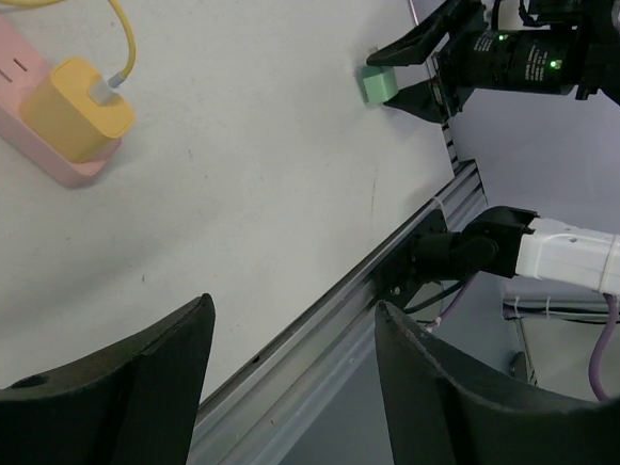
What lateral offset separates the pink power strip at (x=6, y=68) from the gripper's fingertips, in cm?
left 16.1

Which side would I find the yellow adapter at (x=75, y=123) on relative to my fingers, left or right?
left

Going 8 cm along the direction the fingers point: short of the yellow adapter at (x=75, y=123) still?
yes

